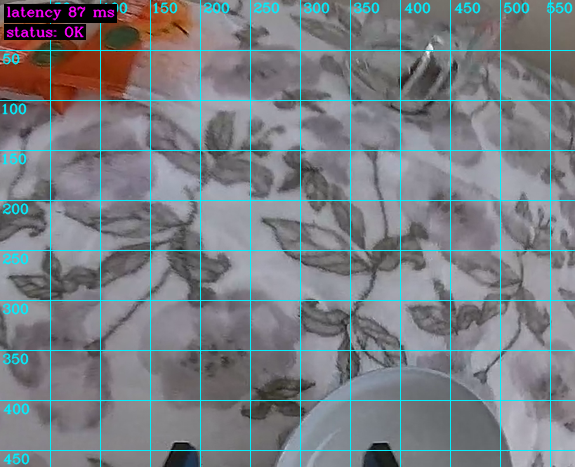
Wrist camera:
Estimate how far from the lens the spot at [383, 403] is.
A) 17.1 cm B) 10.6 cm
A
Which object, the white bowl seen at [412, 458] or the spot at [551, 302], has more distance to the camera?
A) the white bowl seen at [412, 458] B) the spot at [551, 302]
B
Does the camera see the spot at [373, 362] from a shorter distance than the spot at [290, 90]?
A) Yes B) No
A
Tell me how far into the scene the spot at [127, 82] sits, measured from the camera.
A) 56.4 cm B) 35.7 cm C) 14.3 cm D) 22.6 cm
D
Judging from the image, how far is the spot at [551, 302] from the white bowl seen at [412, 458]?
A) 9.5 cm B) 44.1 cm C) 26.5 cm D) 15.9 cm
D
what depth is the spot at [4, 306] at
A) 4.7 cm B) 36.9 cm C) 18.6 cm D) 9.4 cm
C
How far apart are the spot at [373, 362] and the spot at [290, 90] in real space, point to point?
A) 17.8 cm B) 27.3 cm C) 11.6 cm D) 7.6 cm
A
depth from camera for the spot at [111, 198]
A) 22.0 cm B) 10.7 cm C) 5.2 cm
A
